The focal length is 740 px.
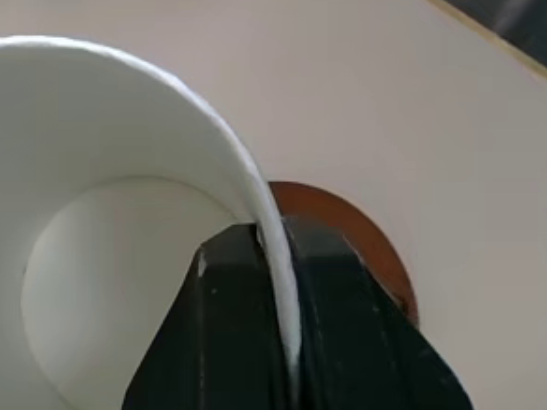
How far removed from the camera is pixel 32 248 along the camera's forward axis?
13.9 centimetres

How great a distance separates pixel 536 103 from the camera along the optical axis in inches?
10.52

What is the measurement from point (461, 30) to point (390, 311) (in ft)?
0.737

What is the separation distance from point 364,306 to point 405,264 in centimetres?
19.7

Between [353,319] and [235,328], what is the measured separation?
0.011 metres

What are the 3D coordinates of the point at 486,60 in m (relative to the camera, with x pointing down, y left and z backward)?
(-0.052, -0.075, -0.273)

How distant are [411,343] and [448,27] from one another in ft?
0.747

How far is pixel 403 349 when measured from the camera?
0.069m

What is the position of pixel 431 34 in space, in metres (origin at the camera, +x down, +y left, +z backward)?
(-0.063, -0.058, -0.278)

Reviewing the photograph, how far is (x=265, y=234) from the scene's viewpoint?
7.5cm

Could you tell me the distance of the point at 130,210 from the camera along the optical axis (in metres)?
0.138

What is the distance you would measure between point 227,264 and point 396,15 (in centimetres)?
22.6

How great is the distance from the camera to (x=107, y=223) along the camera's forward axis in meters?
0.139

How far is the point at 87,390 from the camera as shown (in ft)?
0.450

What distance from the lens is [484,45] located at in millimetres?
274

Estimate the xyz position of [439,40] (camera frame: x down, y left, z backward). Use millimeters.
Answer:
(-61, -60, -277)

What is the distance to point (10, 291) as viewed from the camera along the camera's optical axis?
13.5cm
